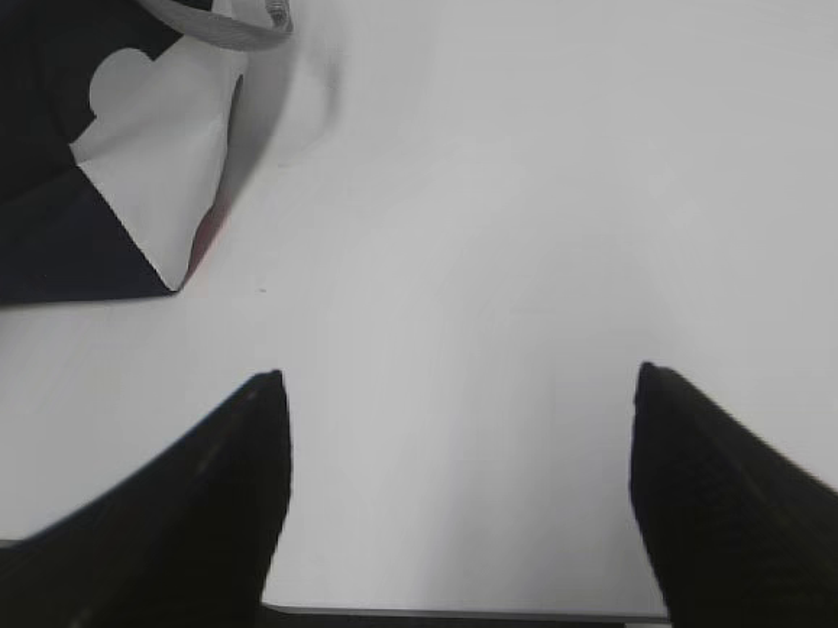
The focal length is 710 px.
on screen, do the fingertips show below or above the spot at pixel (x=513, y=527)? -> above
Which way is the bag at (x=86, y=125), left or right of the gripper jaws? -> left
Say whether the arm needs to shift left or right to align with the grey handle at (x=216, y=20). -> left
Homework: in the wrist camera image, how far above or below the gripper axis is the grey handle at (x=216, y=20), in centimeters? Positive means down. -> -3.9
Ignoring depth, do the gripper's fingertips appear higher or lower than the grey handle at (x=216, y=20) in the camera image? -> lower
